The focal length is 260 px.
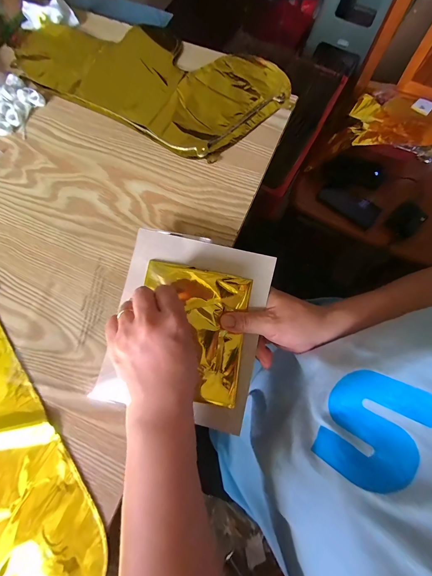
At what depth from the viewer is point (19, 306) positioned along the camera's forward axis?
31.5 cm

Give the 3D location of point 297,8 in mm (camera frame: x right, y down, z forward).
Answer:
(485, -1659, 1407)

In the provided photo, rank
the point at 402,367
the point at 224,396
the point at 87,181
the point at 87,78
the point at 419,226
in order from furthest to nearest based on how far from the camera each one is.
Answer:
1. the point at 419,226
2. the point at 87,78
3. the point at 87,181
4. the point at 224,396
5. the point at 402,367

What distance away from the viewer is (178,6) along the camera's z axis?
1.194 m

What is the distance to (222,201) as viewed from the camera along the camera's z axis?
1.117 ft

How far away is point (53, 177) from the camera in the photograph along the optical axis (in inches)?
13.98

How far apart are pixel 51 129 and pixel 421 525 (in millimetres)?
559

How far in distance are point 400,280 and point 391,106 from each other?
2.327ft

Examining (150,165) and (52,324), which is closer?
(52,324)

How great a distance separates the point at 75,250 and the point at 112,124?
0.205 meters

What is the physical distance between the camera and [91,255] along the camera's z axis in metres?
0.328

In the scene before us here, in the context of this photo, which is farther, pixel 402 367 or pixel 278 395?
pixel 278 395

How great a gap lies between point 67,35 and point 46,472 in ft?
2.070

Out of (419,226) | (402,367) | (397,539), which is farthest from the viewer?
(419,226)

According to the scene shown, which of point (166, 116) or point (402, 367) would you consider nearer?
point (402, 367)

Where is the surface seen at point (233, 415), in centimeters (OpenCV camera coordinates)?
(1.9, 13.3, 28.3)

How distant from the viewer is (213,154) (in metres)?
0.357

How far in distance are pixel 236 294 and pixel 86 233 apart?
0.215 m

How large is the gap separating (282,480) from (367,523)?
7.8 centimetres

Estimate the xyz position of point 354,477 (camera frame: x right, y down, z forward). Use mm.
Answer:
(87, 117, 170)

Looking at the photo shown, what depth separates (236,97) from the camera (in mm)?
373

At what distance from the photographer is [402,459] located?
166mm

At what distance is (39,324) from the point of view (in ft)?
1.020
